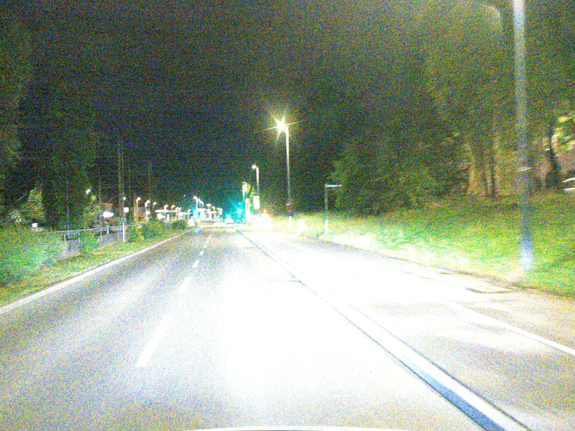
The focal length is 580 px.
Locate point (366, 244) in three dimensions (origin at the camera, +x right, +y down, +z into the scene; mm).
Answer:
(2958, 1036, 21926)

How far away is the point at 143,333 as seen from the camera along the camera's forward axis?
8164 mm

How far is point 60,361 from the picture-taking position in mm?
6533

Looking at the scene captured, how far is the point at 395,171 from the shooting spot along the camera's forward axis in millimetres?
39285

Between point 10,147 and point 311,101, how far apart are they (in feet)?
203

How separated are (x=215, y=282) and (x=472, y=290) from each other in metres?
6.48

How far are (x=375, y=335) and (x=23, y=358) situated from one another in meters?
4.28

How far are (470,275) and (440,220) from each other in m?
7.86

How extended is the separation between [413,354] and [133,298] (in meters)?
7.16

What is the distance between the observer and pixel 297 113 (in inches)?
2971

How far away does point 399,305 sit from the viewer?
946cm

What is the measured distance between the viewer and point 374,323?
316 inches

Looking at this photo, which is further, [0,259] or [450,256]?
[450,256]

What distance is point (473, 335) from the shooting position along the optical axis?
23.1ft

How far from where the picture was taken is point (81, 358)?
6.71m

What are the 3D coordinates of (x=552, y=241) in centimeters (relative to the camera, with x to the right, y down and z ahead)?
(552, 52, 1221)

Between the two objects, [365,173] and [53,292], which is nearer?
[53,292]

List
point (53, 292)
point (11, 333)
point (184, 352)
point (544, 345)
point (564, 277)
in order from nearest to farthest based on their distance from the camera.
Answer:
point (544, 345) → point (184, 352) → point (11, 333) → point (564, 277) → point (53, 292)

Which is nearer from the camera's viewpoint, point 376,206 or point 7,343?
point 7,343

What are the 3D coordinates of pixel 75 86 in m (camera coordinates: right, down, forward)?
(-8.69, -5.04, 23.54)

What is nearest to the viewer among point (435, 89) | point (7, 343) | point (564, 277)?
point (7, 343)

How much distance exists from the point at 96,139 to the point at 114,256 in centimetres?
468

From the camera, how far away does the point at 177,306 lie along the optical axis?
10.5 meters
